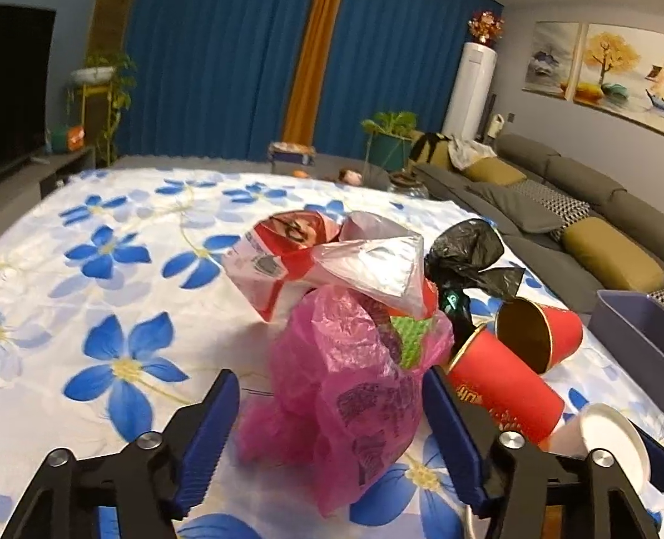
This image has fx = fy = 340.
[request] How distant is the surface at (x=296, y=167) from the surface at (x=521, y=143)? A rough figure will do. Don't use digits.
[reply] two hundred nine centimetres
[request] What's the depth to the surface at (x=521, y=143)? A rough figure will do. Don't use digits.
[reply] two hundred forty-seven centimetres
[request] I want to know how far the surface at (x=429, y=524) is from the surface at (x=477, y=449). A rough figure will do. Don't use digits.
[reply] twelve centimetres
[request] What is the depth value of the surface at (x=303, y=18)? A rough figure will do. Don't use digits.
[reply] two hundred fifty-two centimetres
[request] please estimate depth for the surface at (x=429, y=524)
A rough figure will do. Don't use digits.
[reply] fourteen centimetres
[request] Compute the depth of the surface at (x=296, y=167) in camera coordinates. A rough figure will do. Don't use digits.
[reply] one hundred sixty-three centimetres
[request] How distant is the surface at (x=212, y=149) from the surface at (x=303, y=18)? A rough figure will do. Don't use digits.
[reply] one hundred fifty-six centimetres
